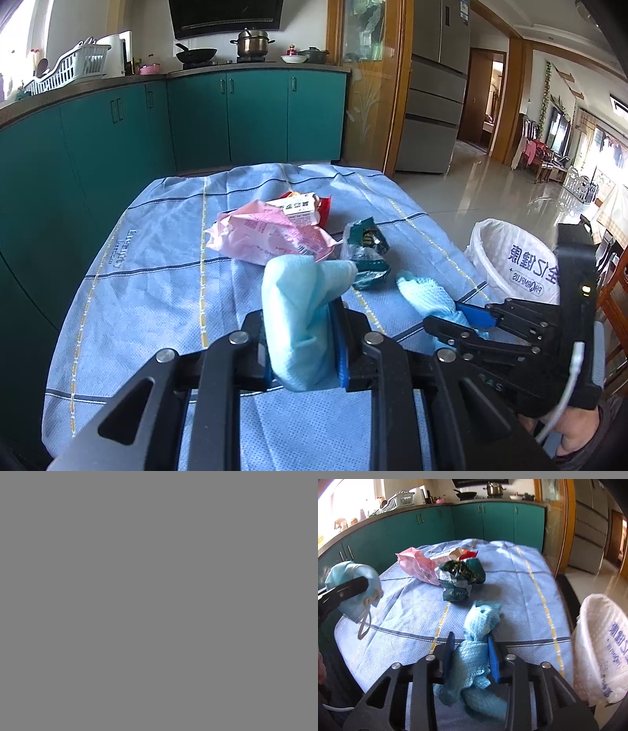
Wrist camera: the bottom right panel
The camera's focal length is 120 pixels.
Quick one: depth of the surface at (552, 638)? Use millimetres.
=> 128
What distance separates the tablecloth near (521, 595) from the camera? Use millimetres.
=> 192
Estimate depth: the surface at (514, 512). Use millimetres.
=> 1121
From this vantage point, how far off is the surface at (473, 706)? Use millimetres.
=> 69
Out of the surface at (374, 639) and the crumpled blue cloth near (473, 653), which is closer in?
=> crumpled blue cloth near (473, 653)
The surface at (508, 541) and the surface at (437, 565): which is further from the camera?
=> surface at (508, 541)
